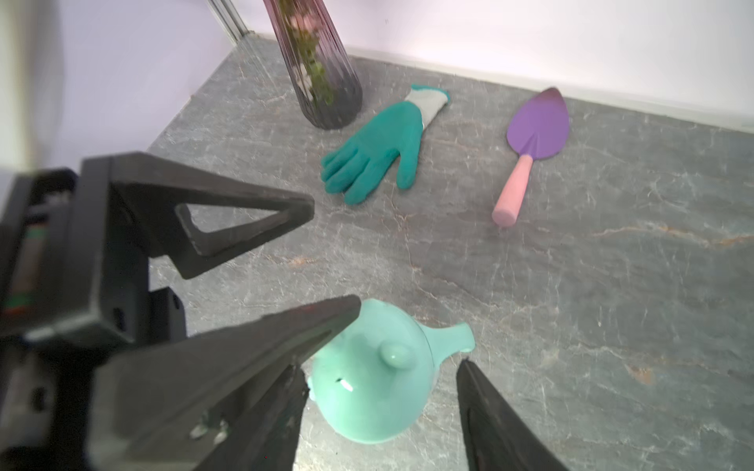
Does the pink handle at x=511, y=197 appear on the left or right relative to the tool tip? Right, judging by the image.
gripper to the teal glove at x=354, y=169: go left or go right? Left, I think.
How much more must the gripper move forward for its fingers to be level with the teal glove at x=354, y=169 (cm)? Roughly 30.8 centimetres.
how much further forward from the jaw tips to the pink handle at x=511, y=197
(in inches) Still 8.7 inches.
